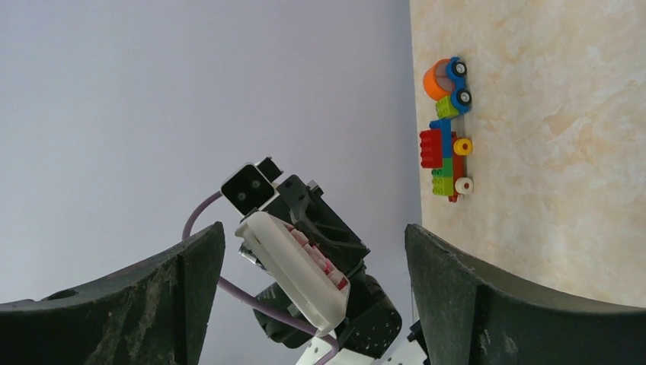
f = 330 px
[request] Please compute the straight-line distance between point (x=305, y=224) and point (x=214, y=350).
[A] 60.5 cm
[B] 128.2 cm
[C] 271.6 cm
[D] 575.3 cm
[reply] A
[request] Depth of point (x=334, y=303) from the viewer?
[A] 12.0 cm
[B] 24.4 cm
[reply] A
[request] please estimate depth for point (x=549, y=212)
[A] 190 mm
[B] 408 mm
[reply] B
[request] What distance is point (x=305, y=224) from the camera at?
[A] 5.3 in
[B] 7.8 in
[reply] B
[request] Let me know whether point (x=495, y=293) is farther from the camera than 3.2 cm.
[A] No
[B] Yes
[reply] B
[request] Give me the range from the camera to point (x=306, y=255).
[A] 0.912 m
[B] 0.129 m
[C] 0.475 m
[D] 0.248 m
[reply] B
